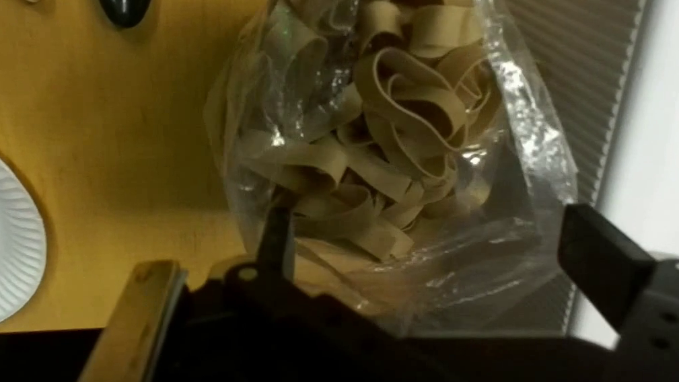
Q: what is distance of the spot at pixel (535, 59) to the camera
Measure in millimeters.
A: 250
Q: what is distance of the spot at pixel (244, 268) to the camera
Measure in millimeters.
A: 117
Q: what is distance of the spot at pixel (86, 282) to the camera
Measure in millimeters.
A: 410
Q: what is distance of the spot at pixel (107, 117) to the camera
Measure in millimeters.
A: 336
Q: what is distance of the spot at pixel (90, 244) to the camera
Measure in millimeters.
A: 390
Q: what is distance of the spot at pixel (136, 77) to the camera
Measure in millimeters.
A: 324
